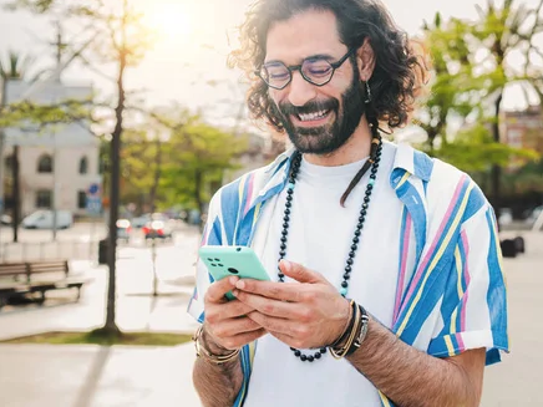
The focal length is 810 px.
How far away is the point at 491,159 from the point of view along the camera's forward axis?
27721 millimetres

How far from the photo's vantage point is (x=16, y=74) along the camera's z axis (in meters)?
53.9

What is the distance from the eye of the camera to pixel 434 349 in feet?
5.77

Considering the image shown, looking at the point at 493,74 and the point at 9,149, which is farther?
the point at 9,149

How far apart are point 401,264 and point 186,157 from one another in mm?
29786

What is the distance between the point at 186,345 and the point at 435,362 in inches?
386

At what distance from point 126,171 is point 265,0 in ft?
172

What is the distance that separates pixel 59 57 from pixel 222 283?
12.8 meters

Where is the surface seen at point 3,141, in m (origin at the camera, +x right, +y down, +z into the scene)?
(-6.87, -1.60, 21.01)

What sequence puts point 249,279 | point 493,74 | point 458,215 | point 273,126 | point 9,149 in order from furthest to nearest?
point 9,149
point 493,74
point 273,126
point 458,215
point 249,279

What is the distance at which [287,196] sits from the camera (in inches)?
82.8

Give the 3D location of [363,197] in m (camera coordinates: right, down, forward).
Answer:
(0.23, -0.02, 2.01)

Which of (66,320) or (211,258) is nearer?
(211,258)

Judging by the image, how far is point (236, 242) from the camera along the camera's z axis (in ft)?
6.81

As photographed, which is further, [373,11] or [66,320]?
[66,320]

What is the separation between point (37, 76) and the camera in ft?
63.4

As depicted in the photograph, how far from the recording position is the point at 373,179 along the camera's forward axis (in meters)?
2.02

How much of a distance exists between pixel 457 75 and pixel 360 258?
24543 millimetres

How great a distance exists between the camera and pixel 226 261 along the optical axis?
154 cm

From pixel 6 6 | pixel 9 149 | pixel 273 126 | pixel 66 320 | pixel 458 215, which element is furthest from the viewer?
pixel 9 149

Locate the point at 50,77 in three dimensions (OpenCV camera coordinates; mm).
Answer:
(-4504, -2568, 16663)

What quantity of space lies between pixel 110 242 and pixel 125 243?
29.6 m

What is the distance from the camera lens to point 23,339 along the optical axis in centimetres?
1210
